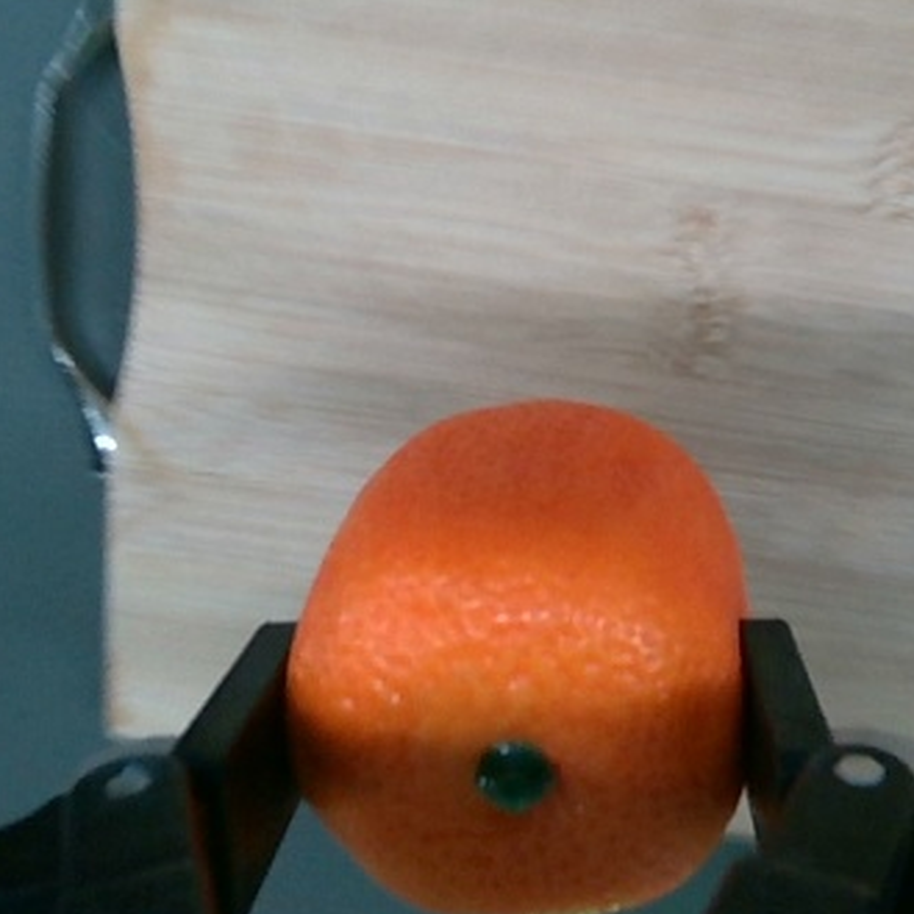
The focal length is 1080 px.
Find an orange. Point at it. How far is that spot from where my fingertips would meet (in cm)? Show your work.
Where the fingertips would meet: pixel (526, 716), depth ≈ 16.4 cm
Orange: pixel (515, 657), depth ≈ 13.2 cm
Ahead = object depth - fingertip depth = 13.2 - 16.4 = -3.2 cm
Right of the fingertips ≈ 0.1 cm
Down from the fingertips ≈ -1.9 cm
Straight-line distance = sqrt(ahead^2 + right^2 + down^2) = sqrt((-3.2)^2 + 0.1^2 + (-1.9)^2) = 3.7 cm
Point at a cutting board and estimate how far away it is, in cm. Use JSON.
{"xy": [909, 87], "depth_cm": 19.9}
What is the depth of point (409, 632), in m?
0.134
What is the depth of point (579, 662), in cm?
13.3
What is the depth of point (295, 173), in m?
0.209
